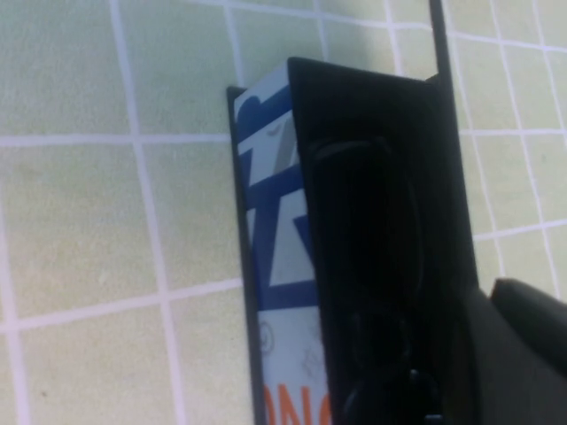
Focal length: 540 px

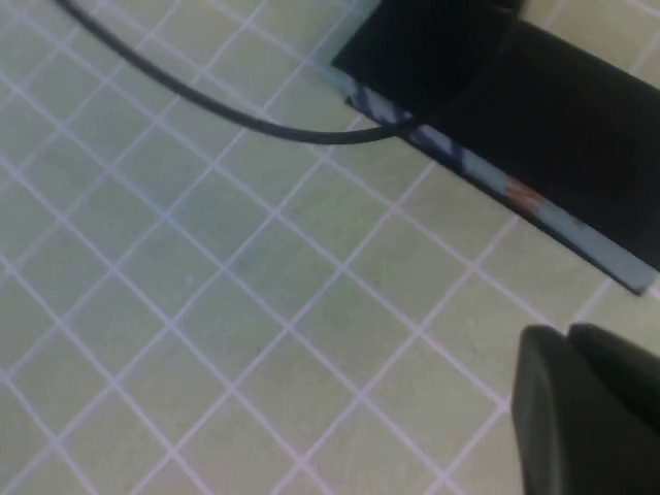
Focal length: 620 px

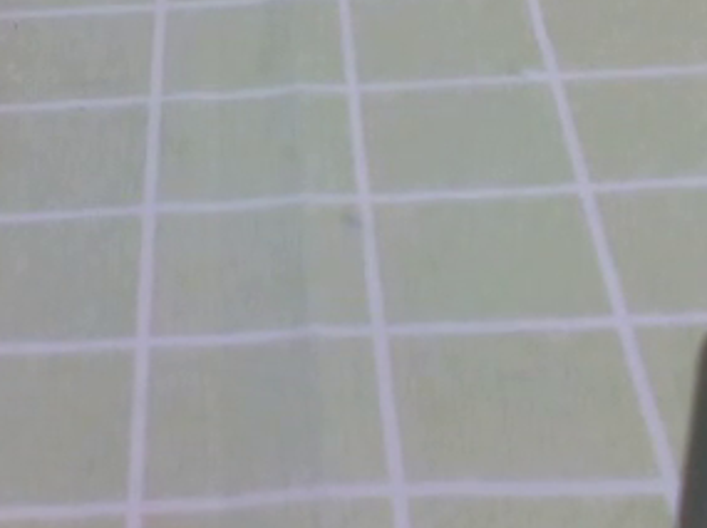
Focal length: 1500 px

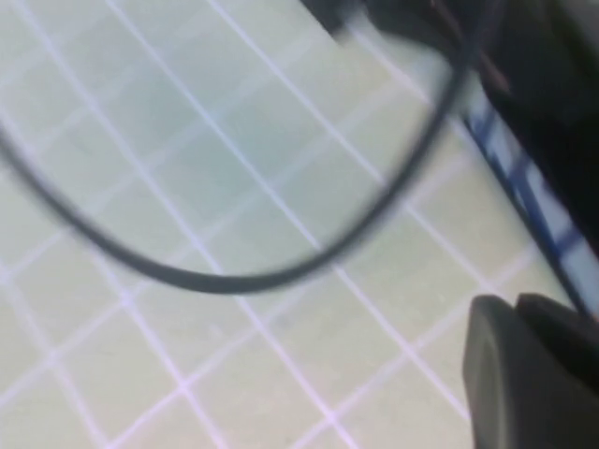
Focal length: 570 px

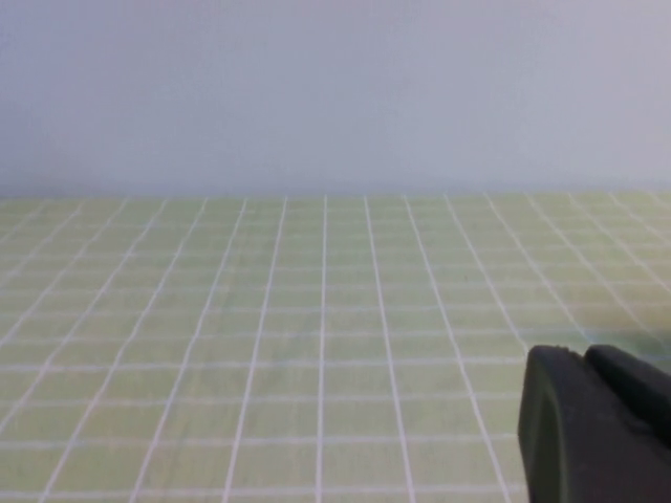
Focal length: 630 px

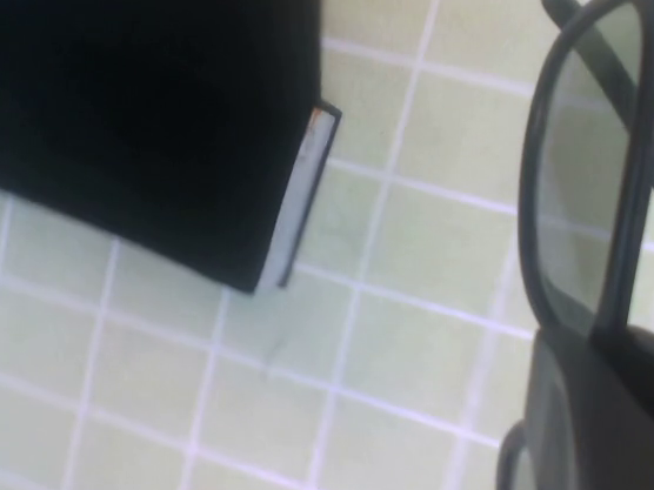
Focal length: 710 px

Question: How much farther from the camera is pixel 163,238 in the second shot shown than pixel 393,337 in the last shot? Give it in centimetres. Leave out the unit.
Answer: 8.2

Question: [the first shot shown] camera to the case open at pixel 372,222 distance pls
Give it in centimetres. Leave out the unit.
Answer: 17.0

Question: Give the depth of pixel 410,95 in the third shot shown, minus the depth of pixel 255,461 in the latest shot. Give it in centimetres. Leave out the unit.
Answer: 8.2

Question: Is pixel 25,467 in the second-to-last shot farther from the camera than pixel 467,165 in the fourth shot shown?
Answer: yes

